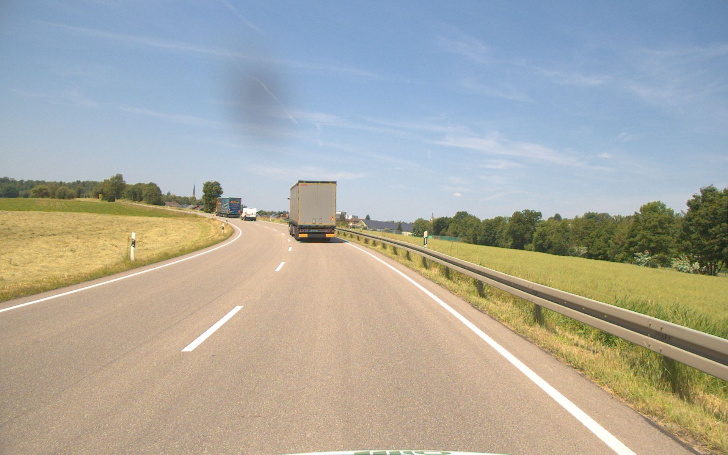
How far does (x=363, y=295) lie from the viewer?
13030 millimetres

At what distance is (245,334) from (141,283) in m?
7.70

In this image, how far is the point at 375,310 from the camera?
10.7m

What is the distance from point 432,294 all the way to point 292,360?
6710 millimetres

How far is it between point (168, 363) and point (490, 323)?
4917 mm

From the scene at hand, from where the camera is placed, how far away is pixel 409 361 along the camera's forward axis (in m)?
6.81

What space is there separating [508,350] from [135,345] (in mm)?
4539

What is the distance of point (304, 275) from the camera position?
17.5 m

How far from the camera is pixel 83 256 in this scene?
3438 centimetres

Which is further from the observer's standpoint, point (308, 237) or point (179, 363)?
point (308, 237)

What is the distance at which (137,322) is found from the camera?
9.23 meters

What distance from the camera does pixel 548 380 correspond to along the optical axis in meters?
6.05

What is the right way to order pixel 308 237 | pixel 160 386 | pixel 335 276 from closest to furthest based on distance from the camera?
pixel 160 386 < pixel 335 276 < pixel 308 237

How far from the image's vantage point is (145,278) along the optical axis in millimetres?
16272

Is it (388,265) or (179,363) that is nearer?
(179,363)

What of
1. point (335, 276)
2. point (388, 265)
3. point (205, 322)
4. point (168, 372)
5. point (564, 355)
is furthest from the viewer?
point (388, 265)

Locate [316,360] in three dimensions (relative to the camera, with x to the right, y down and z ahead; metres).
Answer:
(-0.60, 1.46, 6.86)

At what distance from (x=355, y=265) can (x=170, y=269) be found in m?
6.26

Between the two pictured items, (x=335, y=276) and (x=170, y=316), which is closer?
(x=170, y=316)

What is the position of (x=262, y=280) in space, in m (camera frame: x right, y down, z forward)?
(-2.85, 1.41, 16.17)

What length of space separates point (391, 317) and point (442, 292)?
3.77 m

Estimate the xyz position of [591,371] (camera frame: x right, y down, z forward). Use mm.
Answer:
(2380, 1513, 6567)

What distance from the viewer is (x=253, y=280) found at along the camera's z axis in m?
16.2
